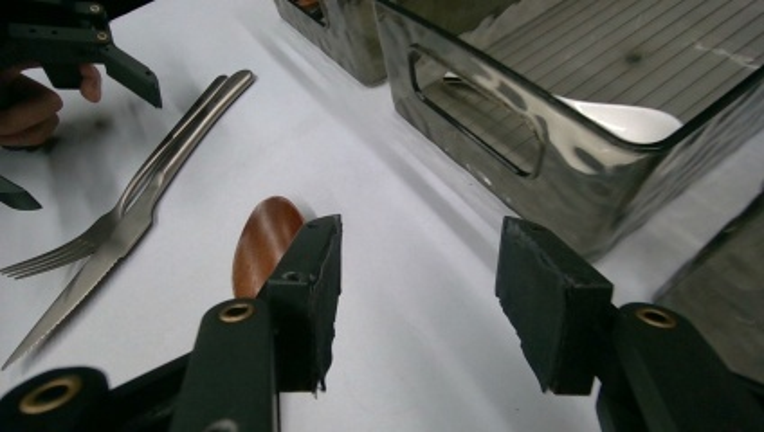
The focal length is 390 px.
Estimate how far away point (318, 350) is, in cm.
7.2
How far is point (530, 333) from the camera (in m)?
0.082
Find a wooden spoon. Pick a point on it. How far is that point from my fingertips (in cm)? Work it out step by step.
Where the fingertips would meet: pixel (412, 239), depth ≈ 11.2 cm
Wooden spoon: pixel (274, 222), depth ≈ 19.2 cm
Ahead = object depth - fingertip depth = 19.2 - 11.2 = 8.0 cm
Right of the fingertips ≈ -6.1 cm
Down from the fingertips ≈ -0.4 cm
Total distance = √(ahead² + right² + down²) = √(8.0² + (-6.1)² + (-0.4)²) = 10.1 cm
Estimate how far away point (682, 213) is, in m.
0.175
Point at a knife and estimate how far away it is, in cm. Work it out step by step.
Position in the image: (136, 222)
Edge pixels: (41, 341), (251, 73)
Size in pixels = √((251 - 41)² + (341 - 73)²) = 340 px
Real size ≈ 21.4 cm
Depth = focal length · real size / size in pixels = 390 · 21.4 / 340 = 24.5 cm
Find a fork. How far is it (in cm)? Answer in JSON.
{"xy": [80, 247], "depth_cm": 23.1}
